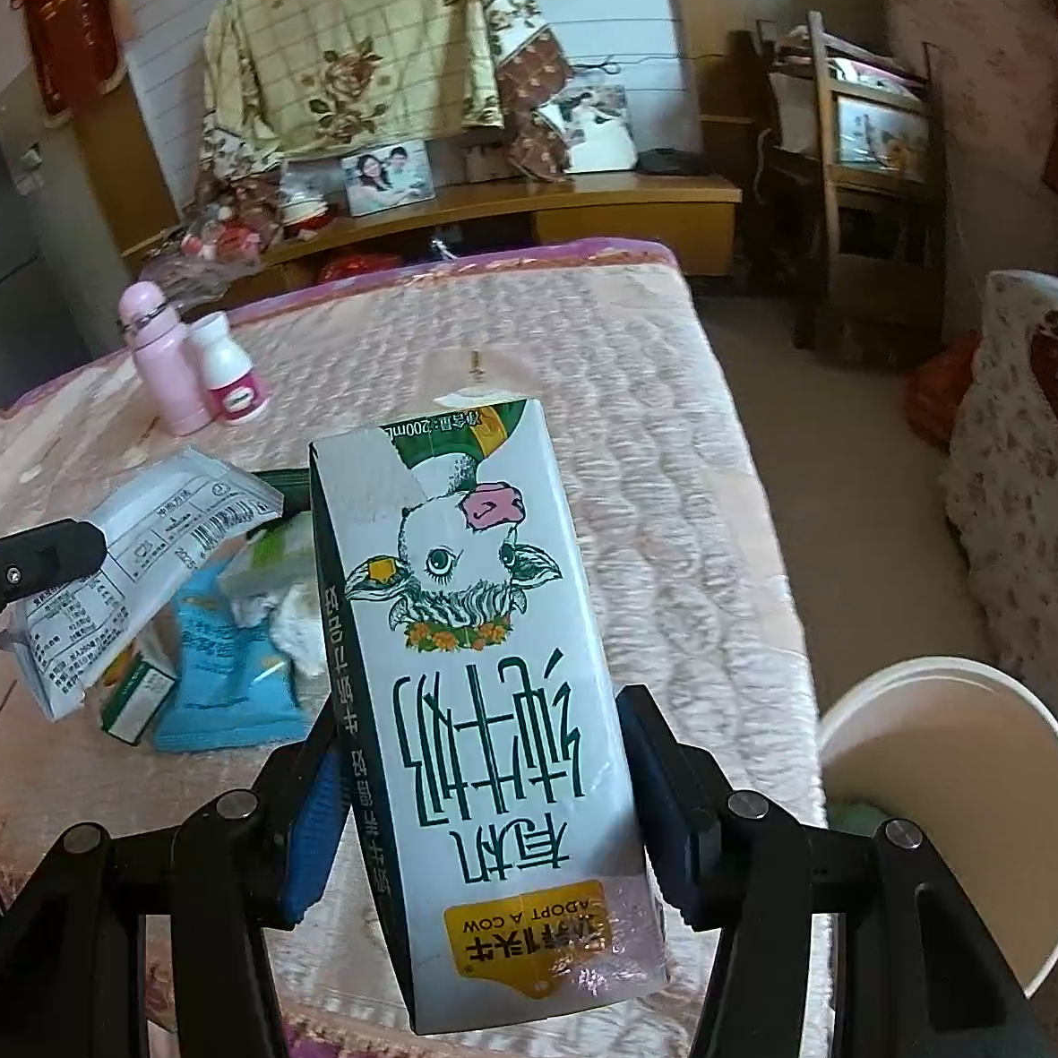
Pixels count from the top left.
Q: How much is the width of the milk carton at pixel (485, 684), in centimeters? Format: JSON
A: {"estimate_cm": 4.7}
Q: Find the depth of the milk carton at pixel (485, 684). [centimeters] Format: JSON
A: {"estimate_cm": 8.9}
